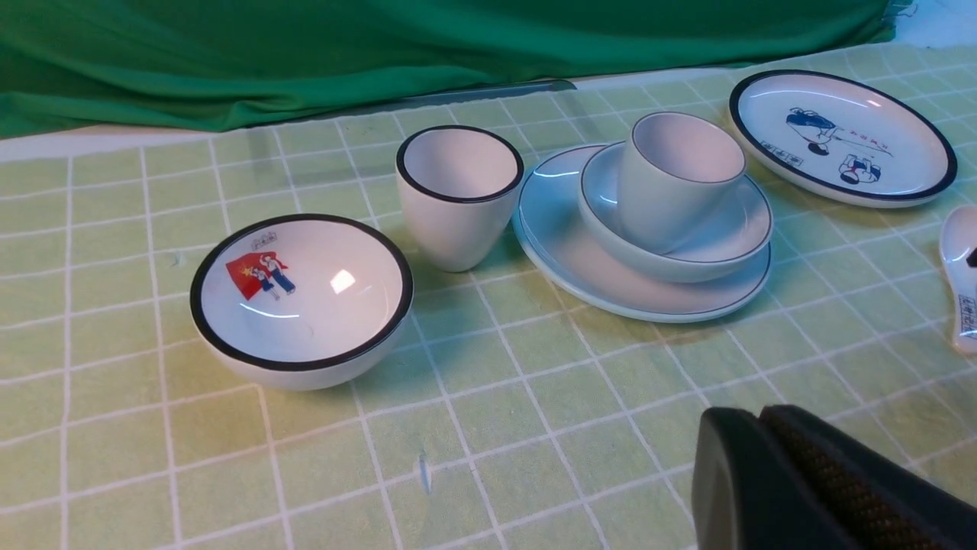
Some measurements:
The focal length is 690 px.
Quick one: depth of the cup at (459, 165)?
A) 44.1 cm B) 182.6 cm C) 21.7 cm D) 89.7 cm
A) 44.1 cm
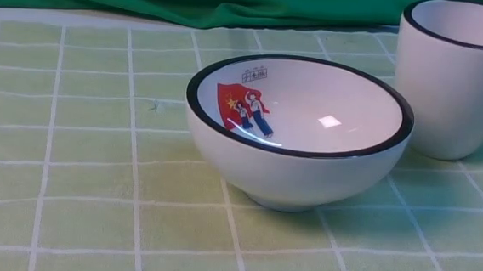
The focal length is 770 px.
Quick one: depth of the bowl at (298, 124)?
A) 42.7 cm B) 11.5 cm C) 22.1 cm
A) 42.7 cm
